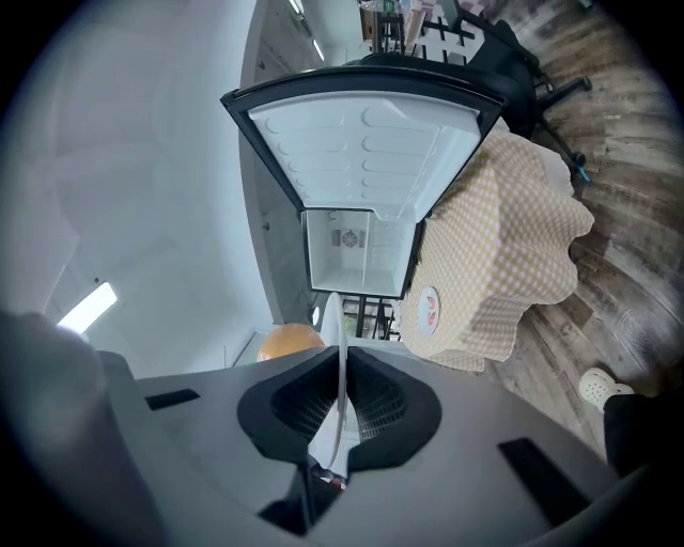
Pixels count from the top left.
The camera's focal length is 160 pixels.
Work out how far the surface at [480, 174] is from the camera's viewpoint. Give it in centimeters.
About 25.6 cm.
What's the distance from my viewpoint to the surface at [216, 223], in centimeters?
Looks like 154.1 cm.
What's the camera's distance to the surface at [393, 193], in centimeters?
42.7 cm, roughly.
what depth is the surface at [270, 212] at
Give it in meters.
Looks like 2.904 m.
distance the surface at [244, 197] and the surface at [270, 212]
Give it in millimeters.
approx 1682 mm
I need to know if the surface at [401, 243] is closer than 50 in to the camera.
Yep
